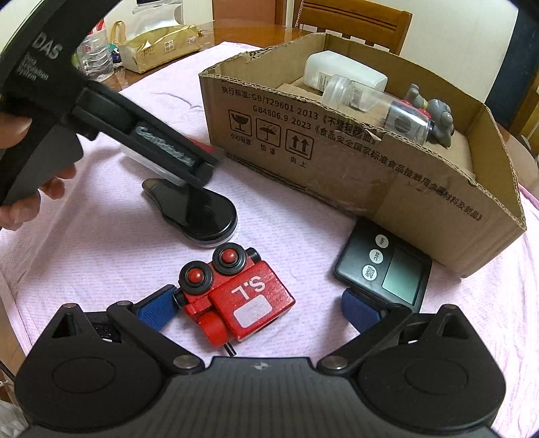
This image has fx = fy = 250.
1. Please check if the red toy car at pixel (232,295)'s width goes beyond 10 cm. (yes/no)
No
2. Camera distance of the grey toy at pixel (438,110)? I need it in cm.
19.7
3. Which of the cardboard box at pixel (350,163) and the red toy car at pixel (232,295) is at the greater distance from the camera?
cardboard box
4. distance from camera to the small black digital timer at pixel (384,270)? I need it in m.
0.150
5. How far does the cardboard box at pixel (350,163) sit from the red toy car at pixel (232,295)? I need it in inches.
4.1
